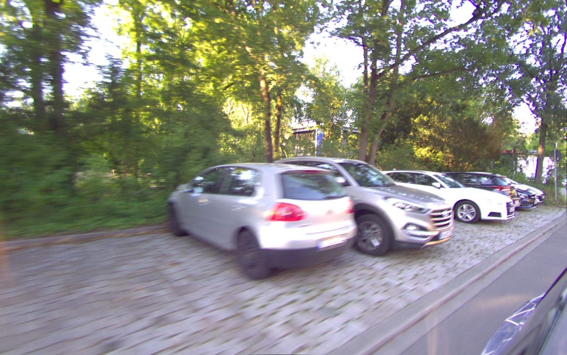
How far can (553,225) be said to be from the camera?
8.45 m

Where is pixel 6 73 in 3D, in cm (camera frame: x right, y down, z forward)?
(-587, -207, 630)

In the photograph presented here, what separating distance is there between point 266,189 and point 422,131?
18.2 m

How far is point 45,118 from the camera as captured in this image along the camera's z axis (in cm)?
817

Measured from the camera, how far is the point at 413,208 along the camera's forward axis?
15.3ft

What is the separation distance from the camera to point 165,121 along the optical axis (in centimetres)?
783

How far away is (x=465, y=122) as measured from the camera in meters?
18.9

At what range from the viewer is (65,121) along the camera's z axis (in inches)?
336

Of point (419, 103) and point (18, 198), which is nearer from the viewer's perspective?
point (18, 198)

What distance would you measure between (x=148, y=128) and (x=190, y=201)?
16.1 ft

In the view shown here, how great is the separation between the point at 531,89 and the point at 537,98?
1.66ft

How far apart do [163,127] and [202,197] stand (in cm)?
515

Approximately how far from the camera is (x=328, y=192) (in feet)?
13.1

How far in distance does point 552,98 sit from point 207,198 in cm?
1725

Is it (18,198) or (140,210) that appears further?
(140,210)

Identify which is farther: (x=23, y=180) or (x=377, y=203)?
(x=23, y=180)

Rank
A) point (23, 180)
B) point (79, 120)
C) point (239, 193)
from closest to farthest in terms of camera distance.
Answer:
point (239, 193), point (23, 180), point (79, 120)

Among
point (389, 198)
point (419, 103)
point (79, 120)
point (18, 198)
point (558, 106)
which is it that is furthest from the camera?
point (419, 103)

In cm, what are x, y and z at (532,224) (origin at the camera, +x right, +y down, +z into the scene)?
(734, 140, 852)

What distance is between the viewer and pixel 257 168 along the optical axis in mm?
4174

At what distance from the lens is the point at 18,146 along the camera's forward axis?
596 centimetres

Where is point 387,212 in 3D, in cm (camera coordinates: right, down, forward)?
(176, 59, 476)

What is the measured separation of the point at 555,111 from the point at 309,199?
56.1ft
